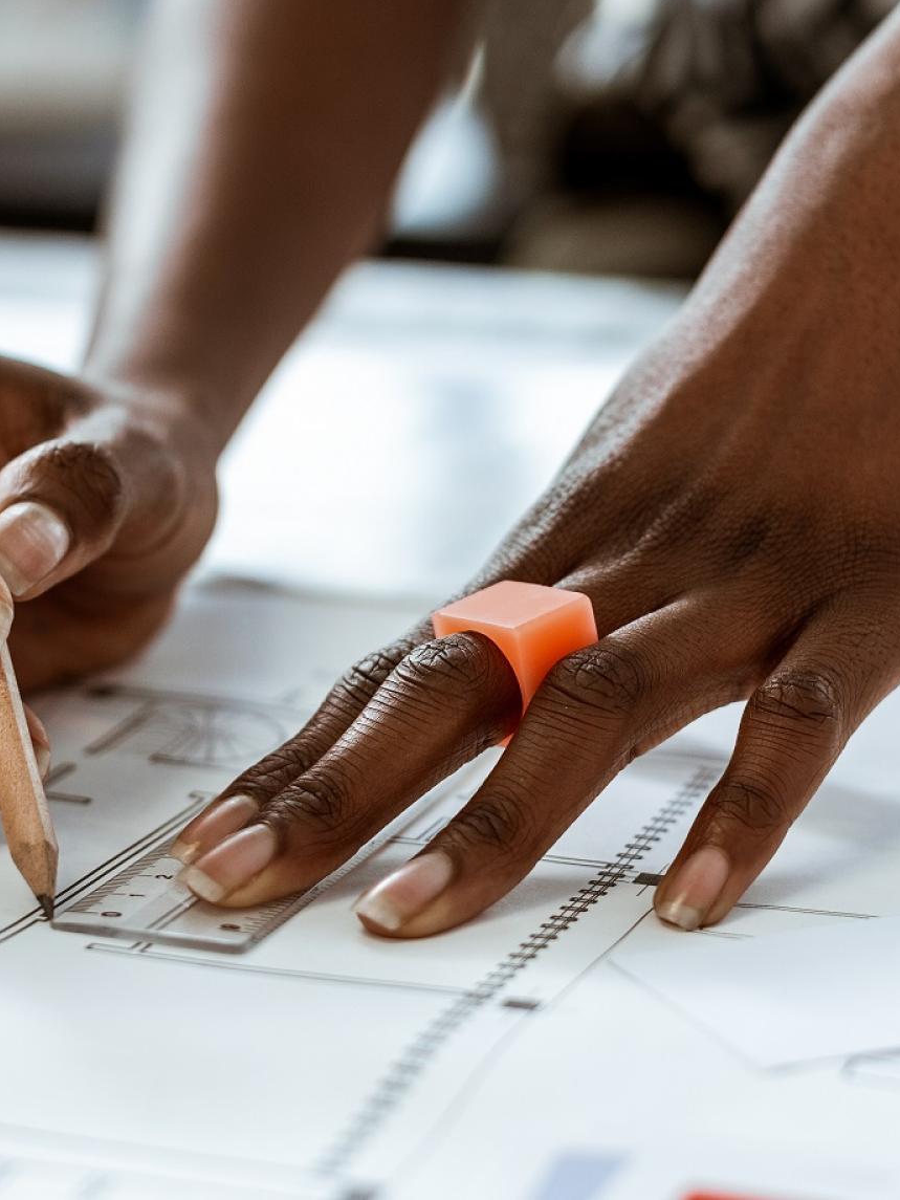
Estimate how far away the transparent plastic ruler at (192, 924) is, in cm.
65.9
